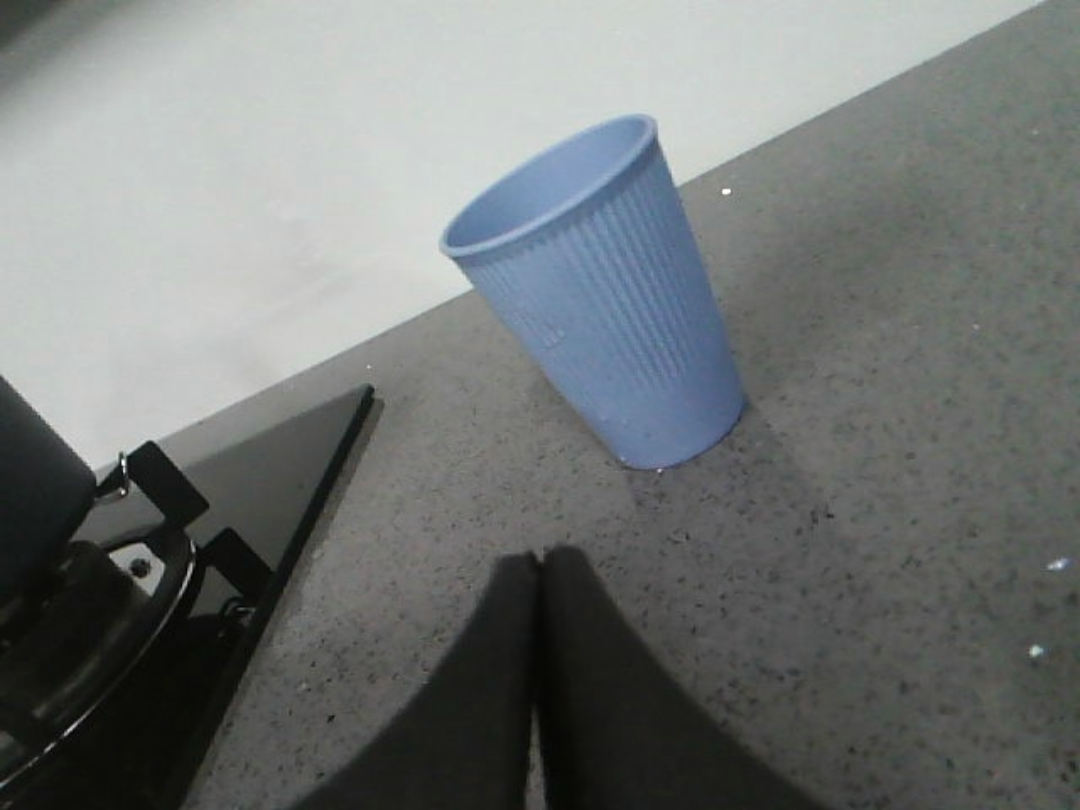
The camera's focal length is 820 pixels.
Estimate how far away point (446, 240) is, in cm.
28.1
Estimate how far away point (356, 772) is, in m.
0.063
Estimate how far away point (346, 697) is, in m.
0.287
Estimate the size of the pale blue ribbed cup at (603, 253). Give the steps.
Physical size ≈ 12.1 cm
Endpoints: (529, 163), (738, 415)
Size in the image = √((738 - 529)² + (415 - 163)²) = 327 px
